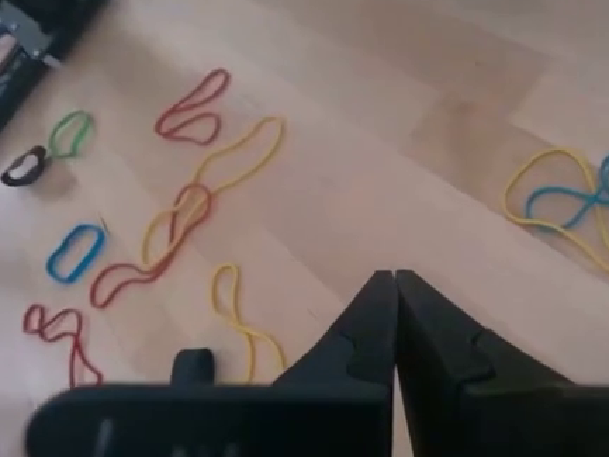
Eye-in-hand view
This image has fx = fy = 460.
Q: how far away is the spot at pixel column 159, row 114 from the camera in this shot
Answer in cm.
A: about 43.6 centimetres
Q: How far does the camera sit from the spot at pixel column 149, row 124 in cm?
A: about 43.9 centimetres
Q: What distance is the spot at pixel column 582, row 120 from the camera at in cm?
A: about 23.0 centimetres
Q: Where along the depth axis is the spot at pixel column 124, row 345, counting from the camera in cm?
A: about 35.8 centimetres
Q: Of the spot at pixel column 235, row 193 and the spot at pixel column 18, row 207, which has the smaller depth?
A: the spot at pixel column 235, row 193
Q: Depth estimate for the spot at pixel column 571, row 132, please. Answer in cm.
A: about 23.1 centimetres
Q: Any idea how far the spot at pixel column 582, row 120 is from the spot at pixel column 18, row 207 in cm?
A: about 53.2 centimetres
